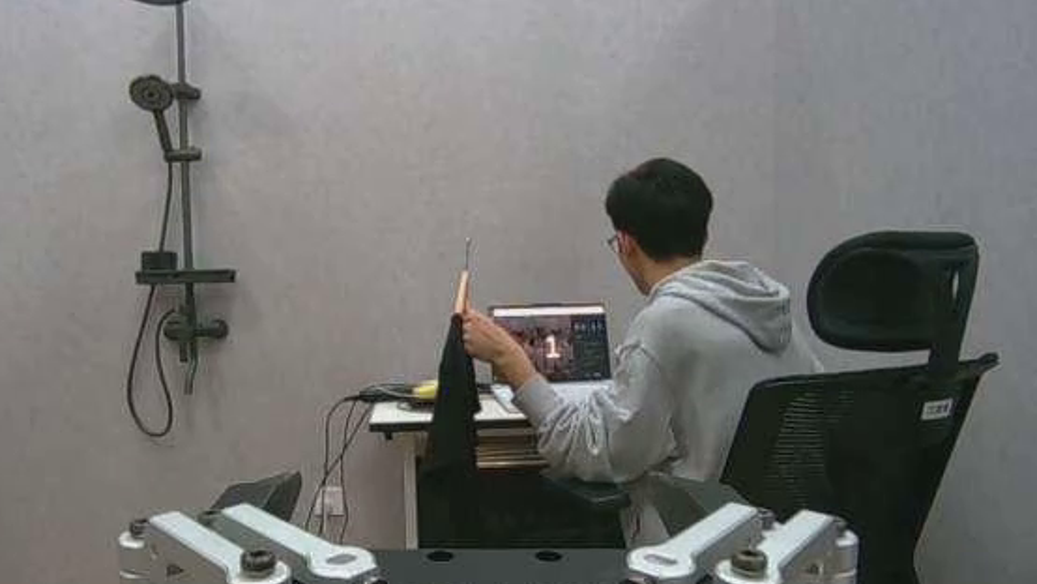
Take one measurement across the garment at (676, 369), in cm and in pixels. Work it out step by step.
Real size ≈ 49.2 cm
Edges: (579, 477), (764, 273)
Size in pixels = √((764 − 579)² + (477 − 273)²) = 275 px
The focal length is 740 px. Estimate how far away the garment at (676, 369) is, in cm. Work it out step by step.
Depth = focal length × real size ÷ size in pixels = 740 × 49.2 ÷ 275 = 132.4 cm
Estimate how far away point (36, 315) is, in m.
2.252
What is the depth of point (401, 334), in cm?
228.2
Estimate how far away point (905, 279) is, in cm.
97.8
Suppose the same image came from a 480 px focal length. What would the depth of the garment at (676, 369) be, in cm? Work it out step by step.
Depth = focal length × real size ÷ size in pixels = 480 × 49.2 ÷ 275 = 85.9 cm
